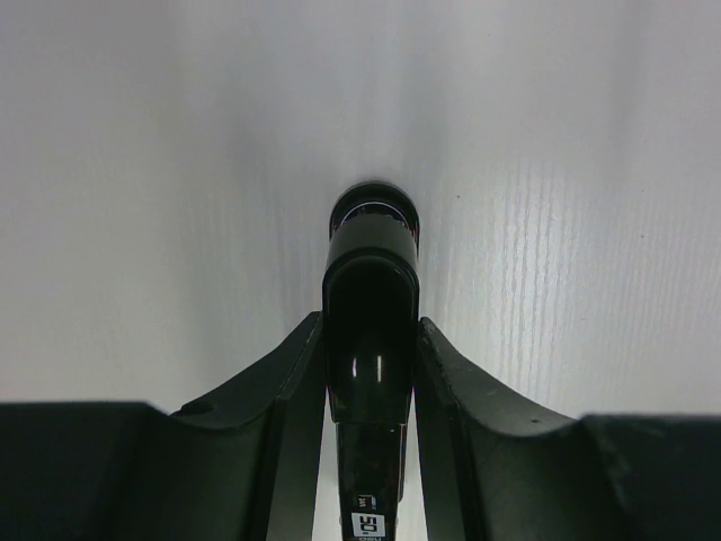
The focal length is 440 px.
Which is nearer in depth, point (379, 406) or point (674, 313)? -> point (379, 406)
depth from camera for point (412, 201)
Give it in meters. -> 0.181
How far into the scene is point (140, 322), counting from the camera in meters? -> 0.191
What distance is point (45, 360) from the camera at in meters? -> 0.194
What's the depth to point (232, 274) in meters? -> 0.187
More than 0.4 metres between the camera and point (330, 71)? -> no
